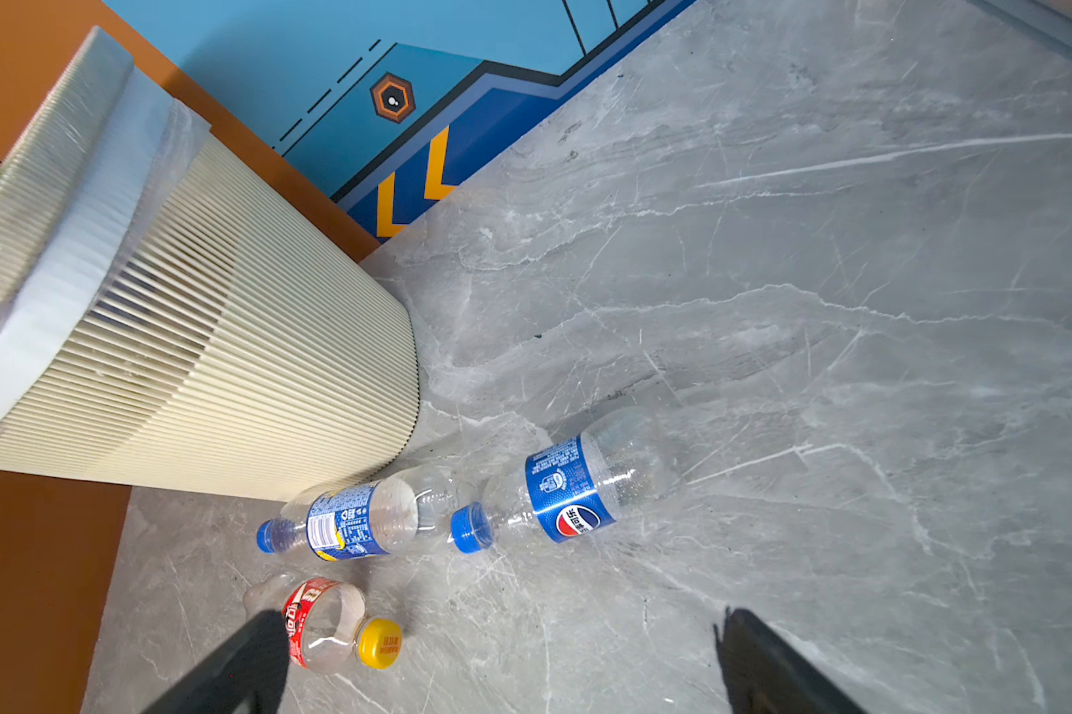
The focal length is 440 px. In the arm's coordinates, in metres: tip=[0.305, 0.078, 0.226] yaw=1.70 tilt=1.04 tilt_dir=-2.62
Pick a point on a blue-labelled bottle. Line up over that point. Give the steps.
Blue-labelled bottle: pixel (558, 495)
Going straight down, the gripper lands at: (695, 617)
Offset right in the image ≈ -0.056 m
Offset up in the image ≈ 0.063 m
Image right, in the arm's axes = (cos(yaw), sin(yaw)) = (cos(1.70), sin(1.70)) = (-0.129, 0.992)
Image up, in the arm's axes = (-sin(yaw), cos(yaw)) = (-0.992, -0.129)
Move = offset right × image right + offset up × image up = -0.056 × (-0.129, 0.992) + 0.063 × (-0.992, -0.129) = (-0.055, -0.064) m
Target = tip + move = (0.305, 0.078) + (-0.055, -0.064) = (0.250, 0.014) m
Distance to move = √((-0.055)² + (-0.064)²) = 0.084 m
Lined up to begin with (within 0.02 m)? 0.084 ≥ 0.02, so no
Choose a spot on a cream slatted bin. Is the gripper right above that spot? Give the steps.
Cream slatted bin: pixel (217, 369)
Going straight down, the gripper lands at: (695, 617)
Offset right in the image ≈ -0.226 m
Offset up in the image ≈ 0.132 m
Image right, in the arm's axes = (cos(yaw), sin(yaw)) = (cos(1.70), sin(1.70)) = (-0.129, 0.992)
Image up, in the arm's axes = (-sin(yaw), cos(yaw)) = (-0.992, -0.129)
Move = offset right × image right + offset up × image up = -0.226 × (-0.129, 0.992) + 0.132 × (-0.992, -0.129) = (-0.102, -0.241) m
Target = tip + move = (0.305, 0.078) + (-0.102, -0.241) = (0.203, -0.163) m
Distance to move = √((-0.102)² + (-0.241)²) = 0.262 m
Lined up (within 0.02 m)? 0.262 ≥ 0.02, so no
